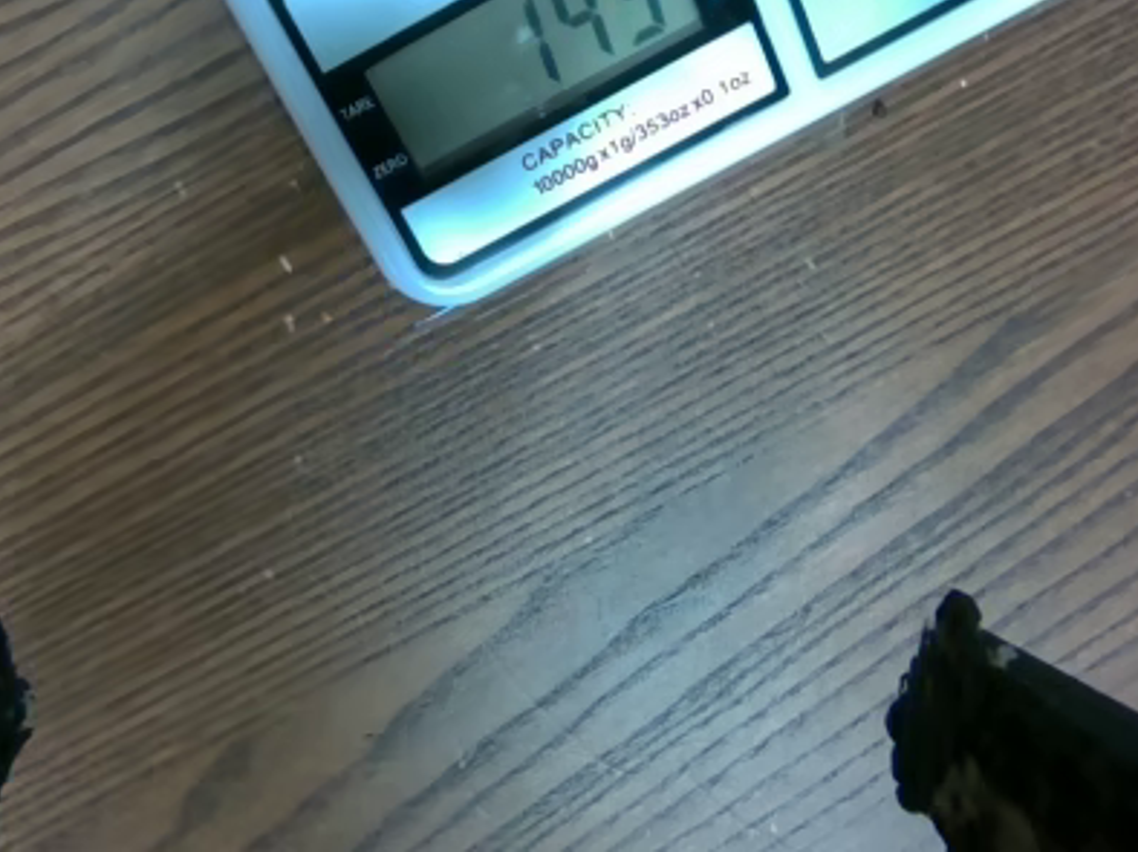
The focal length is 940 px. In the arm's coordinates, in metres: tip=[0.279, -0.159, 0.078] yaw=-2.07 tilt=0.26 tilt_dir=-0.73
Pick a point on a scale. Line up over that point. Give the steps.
Scale: pixel (564, 1)
Where the gripper would land: (448, 419)
Gap right in the picture: about 0.018 m
Gap up in the picture: about 0.074 m
Picture right, in the arm's axes = (cos(yaw), sin(yaw)) = (cos(-2.07), sin(-2.07)) = (-0.479, -0.878)
Picture up, in the arm's axes = (-sin(yaw), cos(yaw)) = (0.878, -0.479)
Move = gap right * picture right + gap up * picture up = 0.018 * (-0.479, -0.878) + 0.074 * (0.878, -0.479) = (0.056, -0.051) m
New position = tip + move = (0.279, -0.159) + (0.056, -0.051) = (0.335, -0.210) m
Length of the move = sqrt(0.056^2 + (-0.051)^2) = 0.076 m
Lined up to begin with (within 0.02 m)? 0.076 >= 0.02, so no
